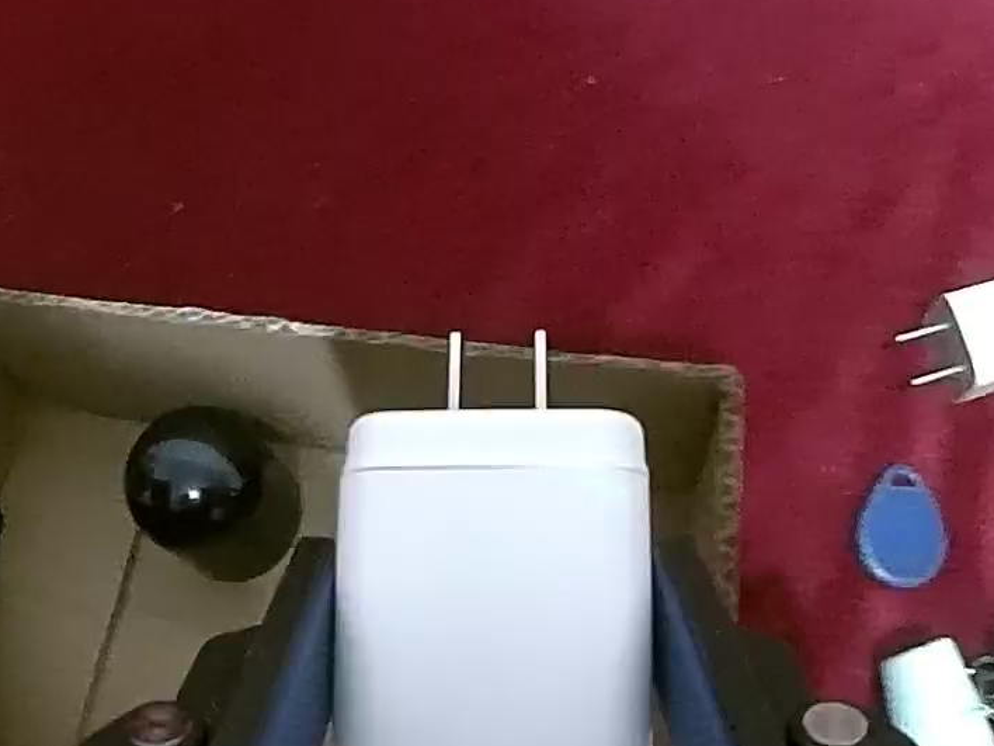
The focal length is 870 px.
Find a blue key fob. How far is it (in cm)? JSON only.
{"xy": [904, 528], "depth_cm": 20.7}
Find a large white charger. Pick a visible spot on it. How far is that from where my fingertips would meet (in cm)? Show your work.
Where the fingertips would meet: pixel (505, 576), depth ≈ 12.9 cm
Large white charger: pixel (494, 600), depth ≈ 10.5 cm
Ahead = object depth − fingertip depth = 10.5 − 12.9 = -2.4 cm
Right of the fingertips ≈ -0.2 cm
Down from the fingertips ≈ -0.3 cm
Total distance = √(ahead² + right² + down²) = √((-2.4)² + (-0.2)² + (-0.3)²) = 2.4 cm
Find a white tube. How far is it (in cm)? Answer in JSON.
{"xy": [935, 696], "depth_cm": 17.3}
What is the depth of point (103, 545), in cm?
22.4
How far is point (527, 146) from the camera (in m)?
0.276
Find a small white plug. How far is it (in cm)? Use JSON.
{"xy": [993, 330], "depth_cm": 20.7}
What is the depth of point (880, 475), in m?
0.217
